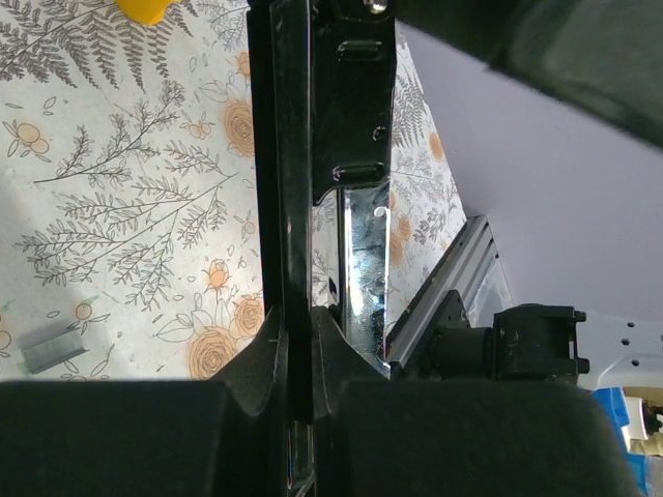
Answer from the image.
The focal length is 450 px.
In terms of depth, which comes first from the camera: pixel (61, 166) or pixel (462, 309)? The closer one is pixel (61, 166).
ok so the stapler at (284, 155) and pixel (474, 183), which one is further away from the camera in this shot That's pixel (474, 183).
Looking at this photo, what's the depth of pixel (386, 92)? Roughly 10.4 cm.
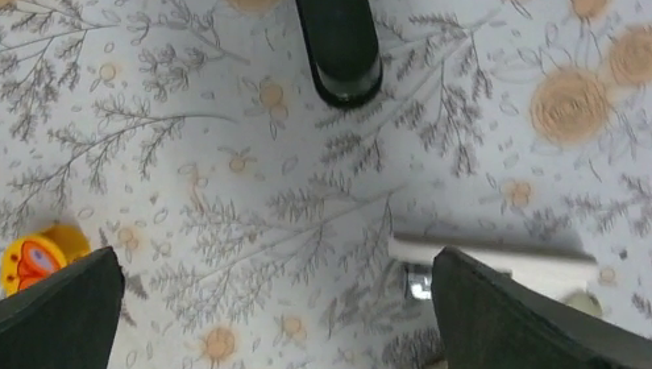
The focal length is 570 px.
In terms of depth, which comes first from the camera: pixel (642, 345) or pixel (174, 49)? The closer one is pixel (642, 345).
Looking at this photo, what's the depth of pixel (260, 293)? Roughly 32.6 cm.
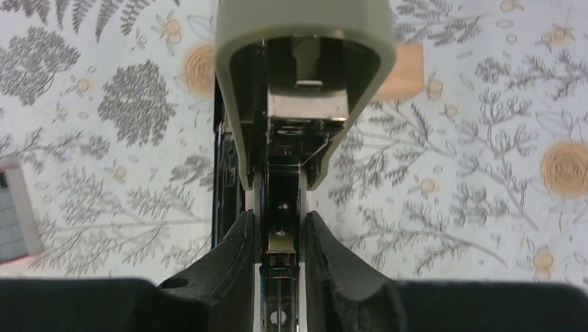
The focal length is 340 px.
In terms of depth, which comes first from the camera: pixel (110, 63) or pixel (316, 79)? The closer one is pixel (316, 79).
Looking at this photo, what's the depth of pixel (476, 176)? Roughly 24.1 cm.
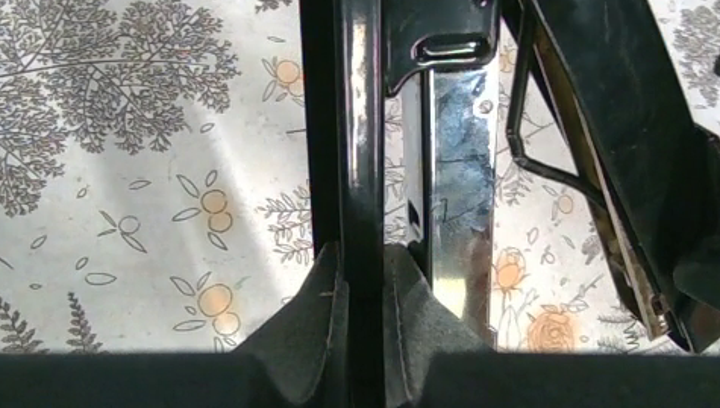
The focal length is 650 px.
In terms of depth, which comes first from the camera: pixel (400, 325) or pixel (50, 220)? The closer one is pixel (400, 325).
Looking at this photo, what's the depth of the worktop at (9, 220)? Roughly 22.2 cm.
